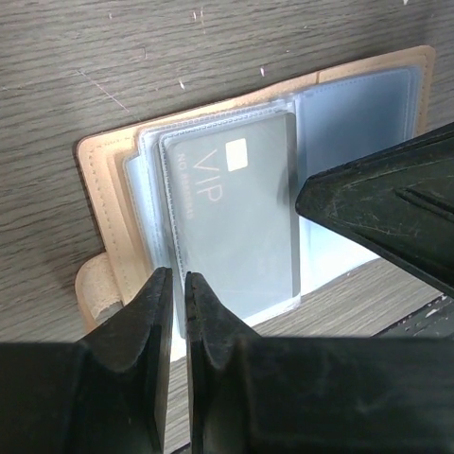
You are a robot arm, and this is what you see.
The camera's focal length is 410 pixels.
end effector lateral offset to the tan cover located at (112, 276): left: 1.0 inches
